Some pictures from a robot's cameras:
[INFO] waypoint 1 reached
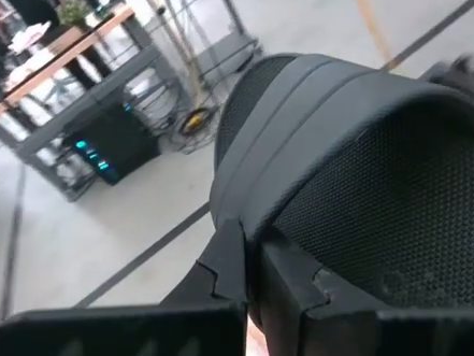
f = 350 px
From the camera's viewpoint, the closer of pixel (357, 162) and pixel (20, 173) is pixel (357, 162).
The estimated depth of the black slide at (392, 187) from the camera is 0.4 feet.
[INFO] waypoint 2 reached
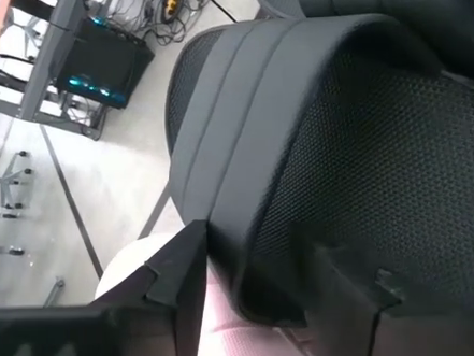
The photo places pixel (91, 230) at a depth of 7.7 feet.
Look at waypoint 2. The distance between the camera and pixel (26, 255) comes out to 10.1 feet.
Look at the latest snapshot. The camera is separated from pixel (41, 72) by 6.9 feet.
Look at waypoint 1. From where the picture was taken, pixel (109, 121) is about 7.2 feet away.
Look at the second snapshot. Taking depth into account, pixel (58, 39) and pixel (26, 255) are 6.8 feet apart.
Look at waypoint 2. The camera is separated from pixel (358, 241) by 0.4 feet.
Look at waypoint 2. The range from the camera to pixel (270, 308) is 0.4 feet.
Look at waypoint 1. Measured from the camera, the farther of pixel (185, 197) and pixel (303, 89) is pixel (185, 197).
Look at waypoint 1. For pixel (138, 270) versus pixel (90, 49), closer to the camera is pixel (138, 270).
